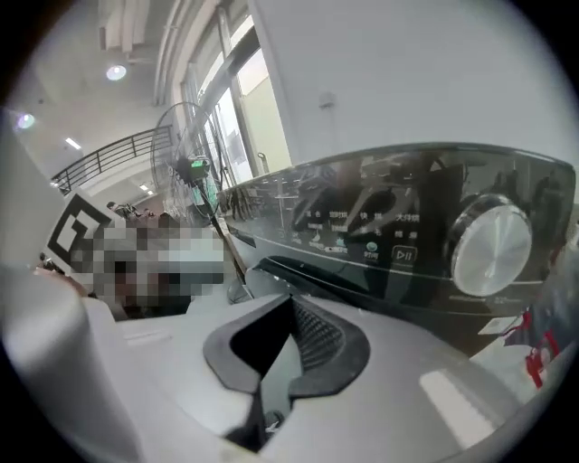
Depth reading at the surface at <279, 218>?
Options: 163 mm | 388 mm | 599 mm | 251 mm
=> 163 mm
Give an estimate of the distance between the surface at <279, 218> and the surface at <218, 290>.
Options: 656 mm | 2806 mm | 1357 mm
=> 1357 mm
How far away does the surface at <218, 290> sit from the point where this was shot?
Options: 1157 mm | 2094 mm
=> 1157 mm
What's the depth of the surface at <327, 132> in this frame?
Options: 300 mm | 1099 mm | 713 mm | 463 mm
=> 713 mm
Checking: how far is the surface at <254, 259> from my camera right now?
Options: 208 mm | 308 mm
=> 308 mm
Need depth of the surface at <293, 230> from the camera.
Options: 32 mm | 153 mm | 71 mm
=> 153 mm
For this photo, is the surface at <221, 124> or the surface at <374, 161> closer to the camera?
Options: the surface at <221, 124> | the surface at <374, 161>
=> the surface at <374, 161>
